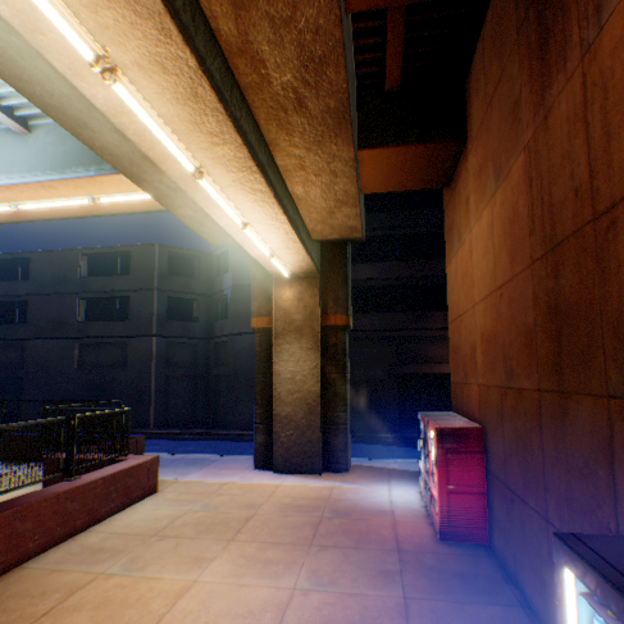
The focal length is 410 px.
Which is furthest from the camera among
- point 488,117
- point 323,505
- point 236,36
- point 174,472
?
point 174,472

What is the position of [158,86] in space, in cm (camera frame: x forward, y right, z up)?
(468, -171, 248)

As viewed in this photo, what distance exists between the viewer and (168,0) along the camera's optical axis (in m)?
3.74

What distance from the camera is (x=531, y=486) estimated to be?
5065mm

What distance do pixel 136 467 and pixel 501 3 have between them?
1116 centimetres

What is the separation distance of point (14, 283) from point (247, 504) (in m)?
27.3

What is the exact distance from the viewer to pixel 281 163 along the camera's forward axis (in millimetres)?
7587

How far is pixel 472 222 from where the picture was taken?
8.06m

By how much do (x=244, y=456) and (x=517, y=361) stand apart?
12.7 meters

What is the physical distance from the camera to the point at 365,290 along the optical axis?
24.9m

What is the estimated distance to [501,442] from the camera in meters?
6.27

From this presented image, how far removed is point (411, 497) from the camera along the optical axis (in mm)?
9787

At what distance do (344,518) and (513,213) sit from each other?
21.7 feet

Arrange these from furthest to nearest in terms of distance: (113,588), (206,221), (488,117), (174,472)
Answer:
(174,472), (206,221), (488,117), (113,588)

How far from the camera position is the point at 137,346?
85.0 ft

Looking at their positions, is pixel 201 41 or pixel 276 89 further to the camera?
pixel 276 89

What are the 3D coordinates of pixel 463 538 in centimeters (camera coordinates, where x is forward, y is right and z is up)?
(717, 271, -409)

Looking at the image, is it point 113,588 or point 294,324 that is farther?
point 294,324

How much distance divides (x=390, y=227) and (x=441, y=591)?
835 inches

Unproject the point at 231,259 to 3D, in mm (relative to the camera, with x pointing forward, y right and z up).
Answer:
(26155, -5137, 3248)

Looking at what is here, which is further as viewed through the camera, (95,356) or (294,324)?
(95,356)

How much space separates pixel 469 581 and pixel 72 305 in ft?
93.0

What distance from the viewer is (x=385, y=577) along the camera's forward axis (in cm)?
588
